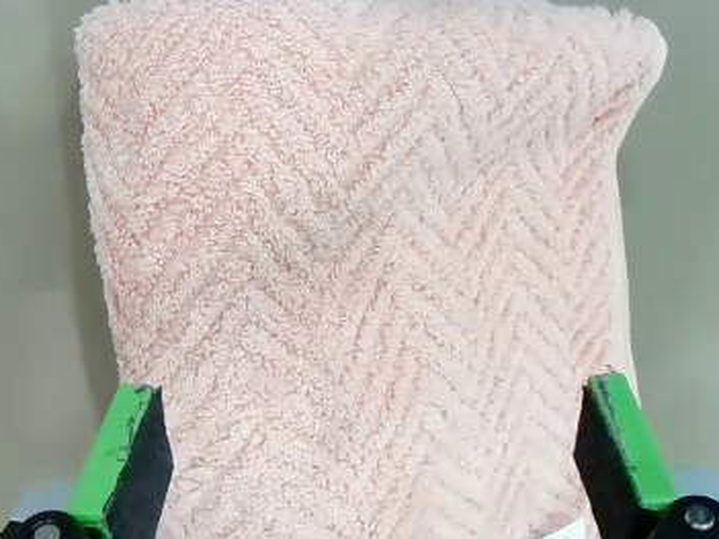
How far is point column 136, row 320 from where the picture was taken?
A. 59 mm B. 108 mm C. 196 mm D. 33 mm

C

How far is the towel at column 369, row 306 from where the picture was taken?
A. 357 mm B. 220 mm C. 577 mm

B

How far is point column 191, row 54 from where the picture was taken?
A. 189 mm B. 25 mm C. 49 mm D. 97 mm

A

How far is point column 201, row 126 from where the picture was taken?
A. 345 mm B. 193 mm

B

How far is point column 345, row 263 from where the picture was taken?
A. 136 mm B. 222 mm C. 362 mm

B

How far is point column 652, row 304 from where the picture was taken?
A. 200 mm B. 109 mm C. 368 mm

C

From this vantage point, how far off is point column 117, row 162?
A. 188 mm B. 88 mm

A

